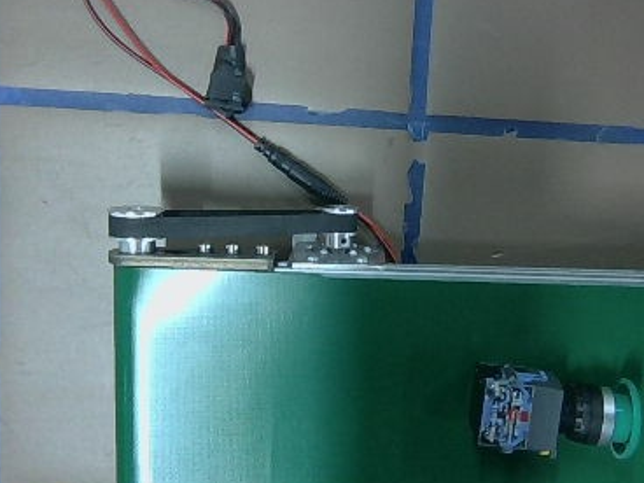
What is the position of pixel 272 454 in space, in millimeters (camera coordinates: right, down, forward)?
(-25, 108, 414)

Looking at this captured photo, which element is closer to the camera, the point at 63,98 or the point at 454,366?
the point at 454,366

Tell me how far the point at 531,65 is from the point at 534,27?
0.069ft

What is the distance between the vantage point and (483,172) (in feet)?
1.505

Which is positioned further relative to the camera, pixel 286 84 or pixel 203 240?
pixel 286 84

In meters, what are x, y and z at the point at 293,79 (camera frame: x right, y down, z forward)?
(-0.016, -0.090, 0.453)

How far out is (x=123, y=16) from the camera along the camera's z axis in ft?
1.477

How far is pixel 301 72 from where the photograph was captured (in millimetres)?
452

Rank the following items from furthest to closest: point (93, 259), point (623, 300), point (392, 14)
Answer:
point (93, 259) > point (392, 14) > point (623, 300)

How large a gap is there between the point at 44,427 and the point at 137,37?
0.235 m

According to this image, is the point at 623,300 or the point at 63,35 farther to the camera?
the point at 63,35

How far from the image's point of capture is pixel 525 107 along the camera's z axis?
45.2 centimetres

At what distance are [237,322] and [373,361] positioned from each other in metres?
0.070

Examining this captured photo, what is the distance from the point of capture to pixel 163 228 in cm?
39.9

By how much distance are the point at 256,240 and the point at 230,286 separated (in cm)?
3.4

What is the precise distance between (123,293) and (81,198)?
0.091 metres

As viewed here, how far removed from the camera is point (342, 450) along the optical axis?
41.3 cm

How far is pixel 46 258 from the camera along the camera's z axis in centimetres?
47.5

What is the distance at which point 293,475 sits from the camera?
41.5cm

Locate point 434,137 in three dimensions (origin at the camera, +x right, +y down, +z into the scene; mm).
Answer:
(64, -59, 456)

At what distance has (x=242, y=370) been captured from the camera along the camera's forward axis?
40.7 centimetres

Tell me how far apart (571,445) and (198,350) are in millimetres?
194

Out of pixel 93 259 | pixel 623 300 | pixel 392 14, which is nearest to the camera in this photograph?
pixel 623 300
